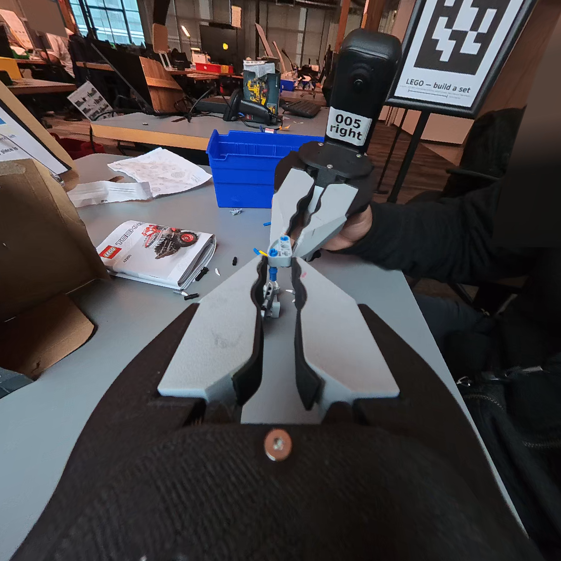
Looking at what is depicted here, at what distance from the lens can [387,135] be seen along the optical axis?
4.70 m

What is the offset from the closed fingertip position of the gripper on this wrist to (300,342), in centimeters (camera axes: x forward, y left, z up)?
(-7.4, -0.7, -3.6)

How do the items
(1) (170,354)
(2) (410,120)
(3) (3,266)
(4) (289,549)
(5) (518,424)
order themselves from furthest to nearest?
(2) (410,120), (5) (518,424), (3) (3,266), (1) (170,354), (4) (289,549)

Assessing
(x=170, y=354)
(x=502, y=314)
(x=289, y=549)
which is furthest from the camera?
(x=502, y=314)

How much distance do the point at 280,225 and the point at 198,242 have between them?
7.48 inches

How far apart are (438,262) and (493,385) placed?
181 millimetres

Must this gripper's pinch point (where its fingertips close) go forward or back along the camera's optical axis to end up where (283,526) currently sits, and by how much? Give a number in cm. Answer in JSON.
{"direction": "back", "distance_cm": 11.3}

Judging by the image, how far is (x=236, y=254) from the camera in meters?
0.36

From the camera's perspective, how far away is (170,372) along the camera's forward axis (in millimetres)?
69

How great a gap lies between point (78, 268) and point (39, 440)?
17.3 cm

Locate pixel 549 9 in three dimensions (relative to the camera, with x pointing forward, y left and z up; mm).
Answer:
(3260, -3729, 3757)

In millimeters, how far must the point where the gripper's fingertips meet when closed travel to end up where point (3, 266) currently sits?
264

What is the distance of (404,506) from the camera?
42 mm

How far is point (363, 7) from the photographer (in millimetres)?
4898

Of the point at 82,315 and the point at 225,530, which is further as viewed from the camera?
the point at 82,315

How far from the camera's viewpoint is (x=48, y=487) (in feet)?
0.49

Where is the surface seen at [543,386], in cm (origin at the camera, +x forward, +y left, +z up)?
(23.3, -26.0, -10.5)

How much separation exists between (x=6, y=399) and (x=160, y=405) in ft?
0.76

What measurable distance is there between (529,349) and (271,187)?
0.44 m

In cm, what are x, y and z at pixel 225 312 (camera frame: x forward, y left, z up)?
(9.0, 2.1, -1.2)

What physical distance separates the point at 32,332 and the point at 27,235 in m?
0.09

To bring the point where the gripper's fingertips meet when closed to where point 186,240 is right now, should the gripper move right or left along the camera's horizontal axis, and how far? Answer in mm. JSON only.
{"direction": "left", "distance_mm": 129}

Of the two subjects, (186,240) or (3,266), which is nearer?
(3,266)

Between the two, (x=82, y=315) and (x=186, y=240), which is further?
(x=186, y=240)

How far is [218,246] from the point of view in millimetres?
371

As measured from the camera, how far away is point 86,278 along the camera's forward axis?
0.927 feet

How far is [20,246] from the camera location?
0.22m
